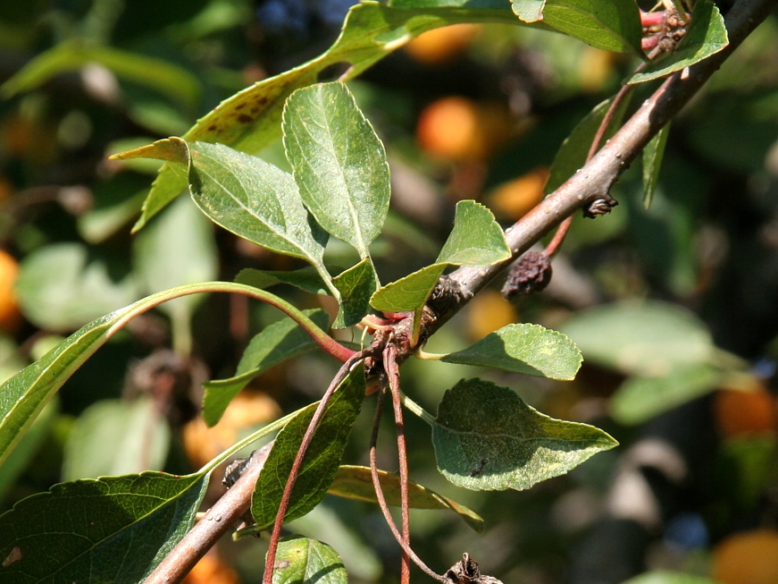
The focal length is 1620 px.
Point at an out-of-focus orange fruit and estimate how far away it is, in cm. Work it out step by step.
Location: (227, 426)
Endpoints: (187, 452), (272, 399)
Size in the image = sqrt((272 - 187)^2 + (452 - 399)^2) = 100 px
True size: about 2.6 cm
Depth = focal length * true size / size in the image = 1620 * 2.6 / 100 = 42.1 cm
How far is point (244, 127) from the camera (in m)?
0.279
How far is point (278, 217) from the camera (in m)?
0.262
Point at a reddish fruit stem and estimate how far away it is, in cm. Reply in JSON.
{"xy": [403, 469], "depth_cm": 24.0}
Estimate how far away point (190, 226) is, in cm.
42.3
